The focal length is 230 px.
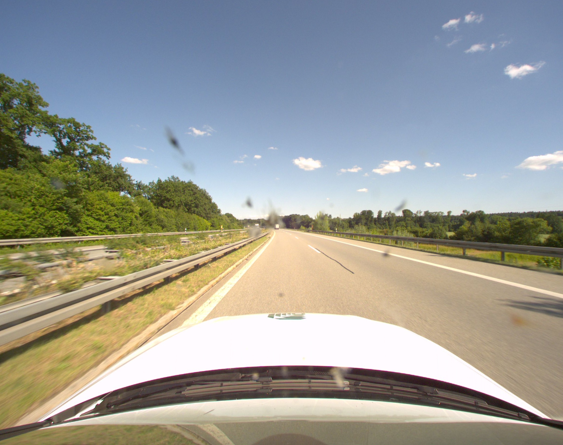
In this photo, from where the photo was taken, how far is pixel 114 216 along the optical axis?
25039mm

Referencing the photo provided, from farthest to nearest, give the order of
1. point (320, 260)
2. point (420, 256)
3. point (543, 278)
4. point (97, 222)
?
point (97, 222), point (420, 256), point (320, 260), point (543, 278)

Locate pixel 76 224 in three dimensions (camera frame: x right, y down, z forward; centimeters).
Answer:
(-1771, 18, 1993)

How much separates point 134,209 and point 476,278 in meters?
32.2

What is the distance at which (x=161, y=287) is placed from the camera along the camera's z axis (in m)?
5.22

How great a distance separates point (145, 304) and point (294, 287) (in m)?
3.24

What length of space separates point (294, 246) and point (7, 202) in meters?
22.4

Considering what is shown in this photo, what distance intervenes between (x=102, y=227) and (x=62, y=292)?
24.3 metres

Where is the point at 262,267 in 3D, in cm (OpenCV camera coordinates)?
(-77, 173, 898)

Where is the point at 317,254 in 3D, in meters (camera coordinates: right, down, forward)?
(1.99, 1.76, 12.67)

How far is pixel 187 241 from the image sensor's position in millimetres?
9719

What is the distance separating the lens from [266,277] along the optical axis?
23.2 ft

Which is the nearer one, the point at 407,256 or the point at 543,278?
the point at 543,278

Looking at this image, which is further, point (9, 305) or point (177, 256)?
point (177, 256)

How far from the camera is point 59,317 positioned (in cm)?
260

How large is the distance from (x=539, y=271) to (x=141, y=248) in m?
11.7

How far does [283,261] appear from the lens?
34.0 feet

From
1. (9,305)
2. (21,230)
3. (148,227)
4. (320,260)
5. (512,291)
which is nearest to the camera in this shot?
(9,305)

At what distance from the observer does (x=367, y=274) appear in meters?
7.18

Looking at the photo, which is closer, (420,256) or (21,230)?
(420,256)

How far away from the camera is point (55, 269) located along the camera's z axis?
3.67m

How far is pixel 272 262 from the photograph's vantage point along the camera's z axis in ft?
33.0

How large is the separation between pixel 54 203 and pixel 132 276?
69.1 ft
